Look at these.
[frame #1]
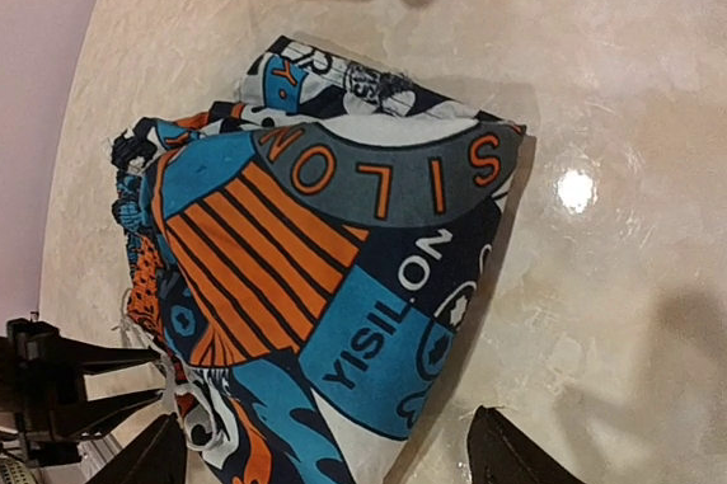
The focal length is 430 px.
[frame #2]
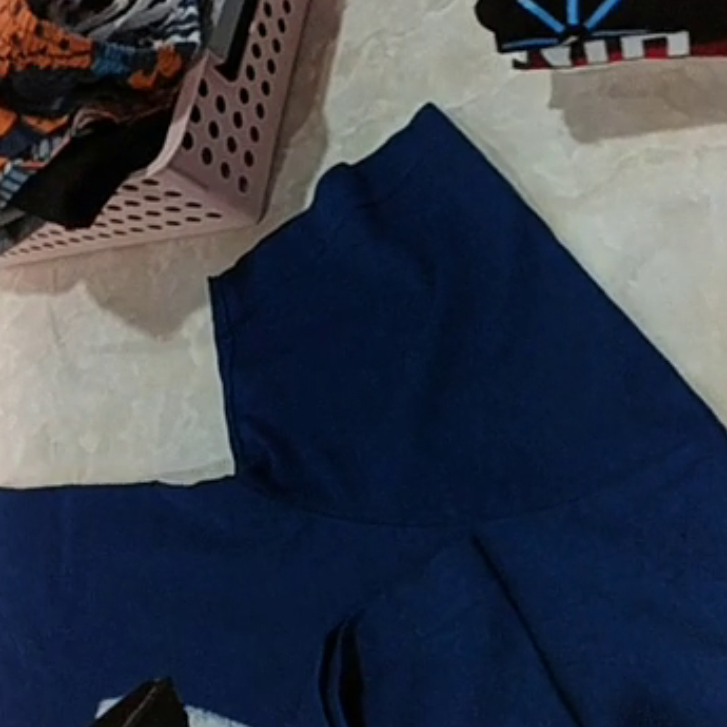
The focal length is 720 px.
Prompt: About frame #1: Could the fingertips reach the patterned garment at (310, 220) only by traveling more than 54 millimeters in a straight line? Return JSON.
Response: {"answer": true}

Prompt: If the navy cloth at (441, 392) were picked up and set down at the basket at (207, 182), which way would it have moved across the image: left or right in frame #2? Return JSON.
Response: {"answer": "left"}

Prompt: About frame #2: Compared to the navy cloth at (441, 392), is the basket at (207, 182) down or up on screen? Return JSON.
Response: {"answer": "up"}

